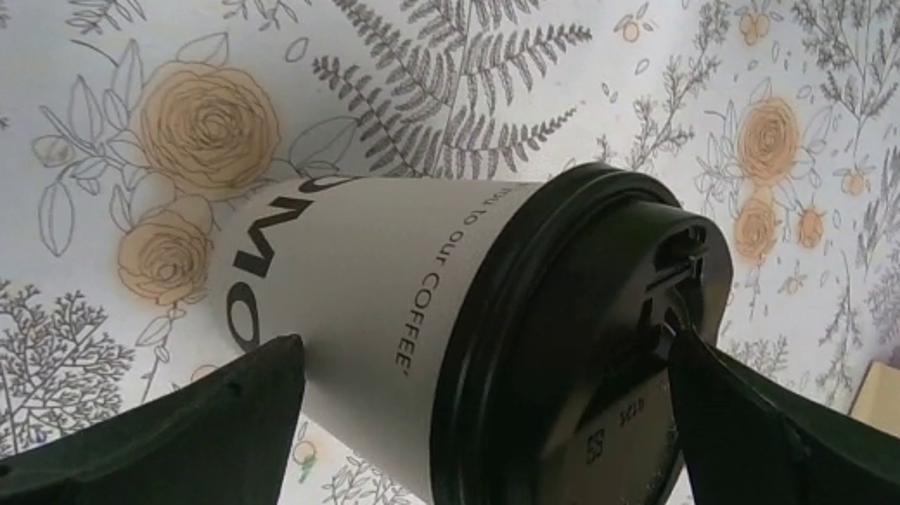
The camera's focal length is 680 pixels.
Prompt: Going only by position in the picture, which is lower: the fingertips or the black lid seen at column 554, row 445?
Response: the black lid seen at column 554, row 445

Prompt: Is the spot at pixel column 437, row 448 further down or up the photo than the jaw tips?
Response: down

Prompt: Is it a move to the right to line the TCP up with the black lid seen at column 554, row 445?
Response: yep

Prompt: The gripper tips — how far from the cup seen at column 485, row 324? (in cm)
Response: 3.2 cm

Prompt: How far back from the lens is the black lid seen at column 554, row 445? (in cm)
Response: 11.5 cm

